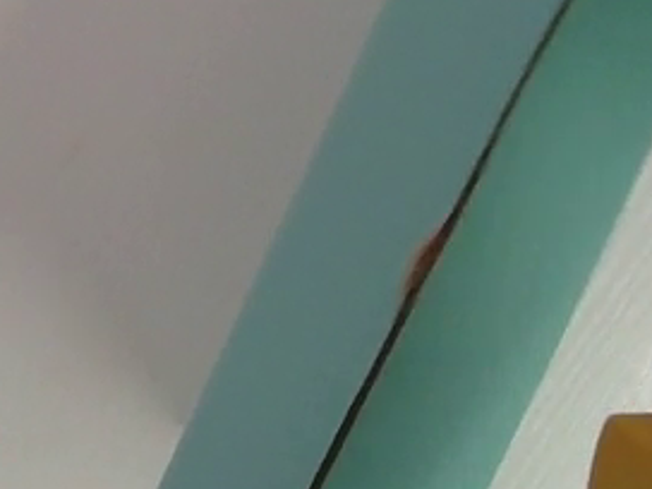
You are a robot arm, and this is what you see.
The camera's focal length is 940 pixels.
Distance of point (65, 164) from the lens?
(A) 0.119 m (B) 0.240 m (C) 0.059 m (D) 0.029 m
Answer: (B)
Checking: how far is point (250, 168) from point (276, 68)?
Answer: 0.027 m
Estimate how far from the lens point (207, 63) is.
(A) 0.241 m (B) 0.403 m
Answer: (A)
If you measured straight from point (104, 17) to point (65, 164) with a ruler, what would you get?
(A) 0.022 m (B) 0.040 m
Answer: (B)
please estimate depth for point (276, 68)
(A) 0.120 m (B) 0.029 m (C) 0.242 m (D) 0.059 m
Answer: (C)
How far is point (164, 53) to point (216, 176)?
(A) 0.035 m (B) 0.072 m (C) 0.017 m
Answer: (A)
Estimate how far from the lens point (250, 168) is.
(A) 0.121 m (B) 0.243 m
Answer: (B)
